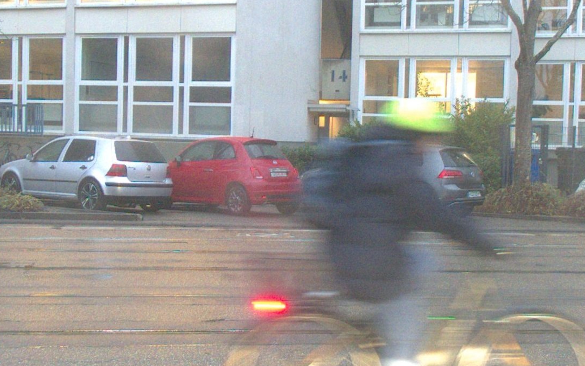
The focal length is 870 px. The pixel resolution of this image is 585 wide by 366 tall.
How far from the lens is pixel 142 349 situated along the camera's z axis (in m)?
6.10

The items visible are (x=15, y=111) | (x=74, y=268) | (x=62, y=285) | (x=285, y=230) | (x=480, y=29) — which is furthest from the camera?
(x=480, y=29)

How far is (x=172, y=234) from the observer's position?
13089 mm

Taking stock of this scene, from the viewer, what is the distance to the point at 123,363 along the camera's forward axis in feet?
19.2

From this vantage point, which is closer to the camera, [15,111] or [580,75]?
[15,111]

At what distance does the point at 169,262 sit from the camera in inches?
397

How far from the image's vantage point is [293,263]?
12.9 feet

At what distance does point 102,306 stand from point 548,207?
1312 centimetres

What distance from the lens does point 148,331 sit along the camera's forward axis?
667cm

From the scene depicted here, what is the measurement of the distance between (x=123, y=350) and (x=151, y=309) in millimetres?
1333

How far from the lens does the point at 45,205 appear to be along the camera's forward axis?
58.2ft

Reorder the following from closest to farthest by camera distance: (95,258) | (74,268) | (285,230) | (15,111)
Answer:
1. (285,230)
2. (74,268)
3. (95,258)
4. (15,111)

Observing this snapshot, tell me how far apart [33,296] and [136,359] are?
2.26m

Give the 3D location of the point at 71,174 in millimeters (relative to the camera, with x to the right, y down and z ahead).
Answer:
(-4261, -162, 16688)

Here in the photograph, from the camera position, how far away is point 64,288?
8.09 m

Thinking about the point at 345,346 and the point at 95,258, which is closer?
the point at 345,346

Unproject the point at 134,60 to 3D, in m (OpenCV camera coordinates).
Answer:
(-4.69, -3.47, 25.80)

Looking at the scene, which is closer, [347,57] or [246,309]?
[246,309]

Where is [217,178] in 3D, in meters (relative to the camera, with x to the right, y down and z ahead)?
(-1.48, -0.08, 17.19)

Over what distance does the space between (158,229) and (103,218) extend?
1.48m

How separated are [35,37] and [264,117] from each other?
753cm

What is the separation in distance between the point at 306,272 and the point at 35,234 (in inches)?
385

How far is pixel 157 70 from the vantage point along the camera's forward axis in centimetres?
3147
